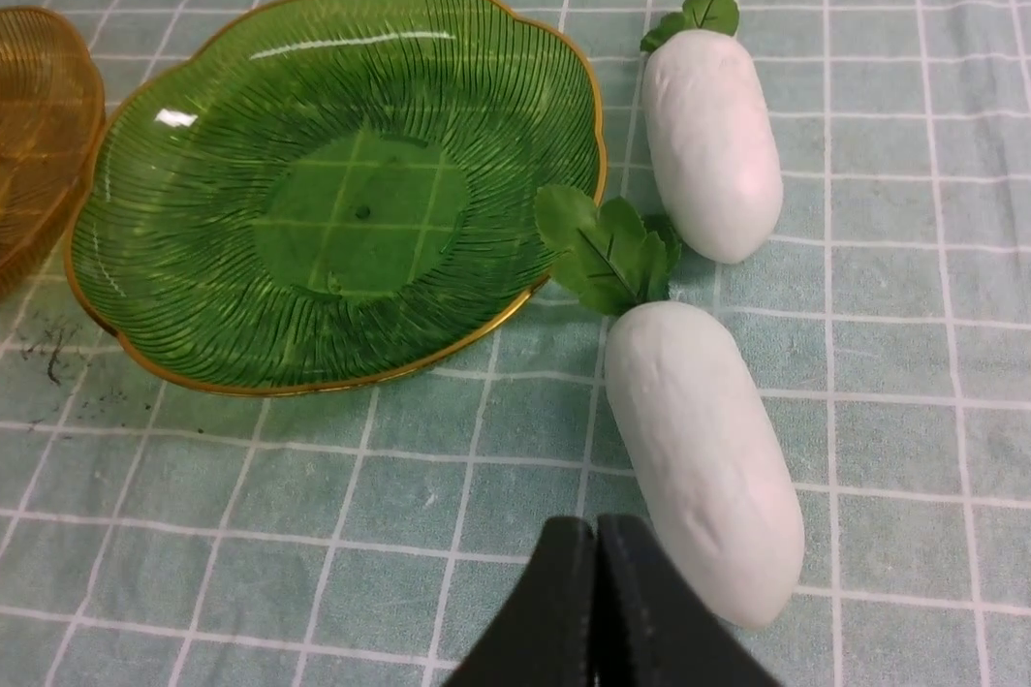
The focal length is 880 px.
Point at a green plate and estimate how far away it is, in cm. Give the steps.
Position in the image: (303, 249)
Opposite edges: (81, 212), (605, 168)
Span in pixels = sqrt((605 - 81)^2 + (212 - 168)^2) = 526 px
Physical span: about 24.3 cm
Depth = focal length * physical span / span in pixels = 880 * 24.3 / 526 = 40.7 cm
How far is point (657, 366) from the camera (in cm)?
31.3
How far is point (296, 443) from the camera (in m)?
0.372
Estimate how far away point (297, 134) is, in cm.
46.4
